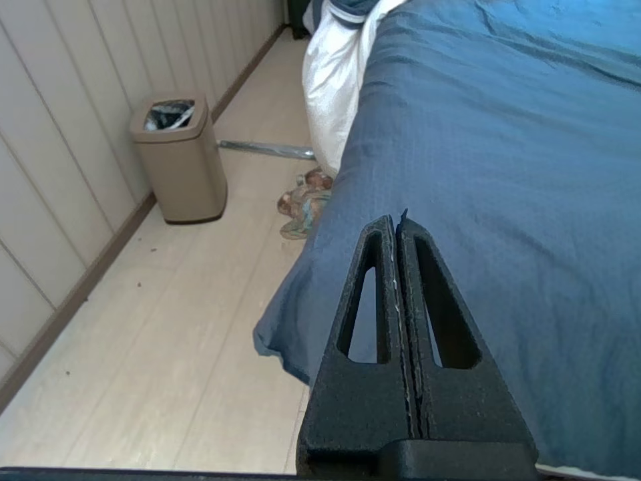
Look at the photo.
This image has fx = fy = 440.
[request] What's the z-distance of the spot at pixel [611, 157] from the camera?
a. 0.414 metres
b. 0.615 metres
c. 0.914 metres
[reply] a.
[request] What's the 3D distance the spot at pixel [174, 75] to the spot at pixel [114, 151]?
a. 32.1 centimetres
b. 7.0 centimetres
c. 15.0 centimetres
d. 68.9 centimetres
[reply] a.
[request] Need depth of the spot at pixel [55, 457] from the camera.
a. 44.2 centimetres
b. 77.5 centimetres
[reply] b.
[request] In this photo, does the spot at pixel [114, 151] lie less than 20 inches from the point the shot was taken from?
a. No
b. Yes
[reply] a.
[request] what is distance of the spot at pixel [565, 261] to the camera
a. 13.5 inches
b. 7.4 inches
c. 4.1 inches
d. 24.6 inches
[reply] a.
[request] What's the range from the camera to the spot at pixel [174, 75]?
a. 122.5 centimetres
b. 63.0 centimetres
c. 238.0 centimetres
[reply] a.
